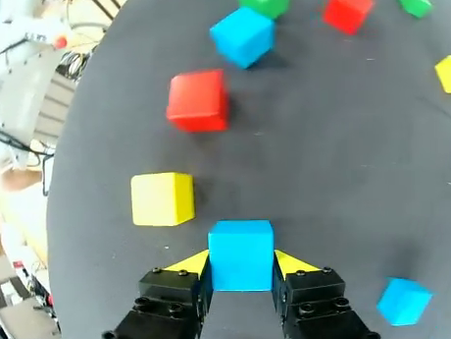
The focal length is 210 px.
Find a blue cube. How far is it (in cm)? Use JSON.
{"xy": [239, 244], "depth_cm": 9.0}
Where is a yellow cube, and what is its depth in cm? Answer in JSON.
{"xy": [161, 195], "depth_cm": 10.8}
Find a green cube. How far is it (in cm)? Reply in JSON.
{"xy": [268, 0], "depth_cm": 11.2}
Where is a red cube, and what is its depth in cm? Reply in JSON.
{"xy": [198, 96], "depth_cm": 11.0}
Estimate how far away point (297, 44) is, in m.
0.137
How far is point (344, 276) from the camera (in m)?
0.127
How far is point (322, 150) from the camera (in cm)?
13.2
